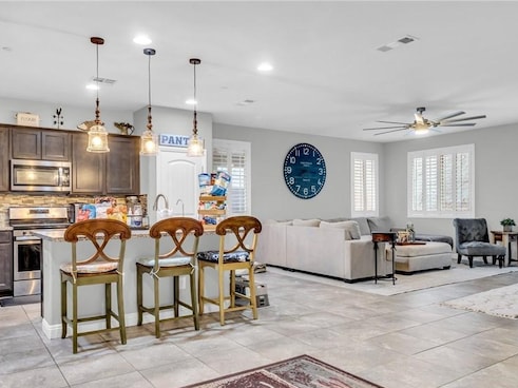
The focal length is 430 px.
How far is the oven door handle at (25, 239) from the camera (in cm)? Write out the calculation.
Edges: (13, 239), (41, 239)
Actual size ≈ 36.7 cm
Apparent size = 41 - 13 = 28 px
Distance from the camera = focal length × actual size / apparent size = 430 × 36.7 / 28 = 563.6 cm
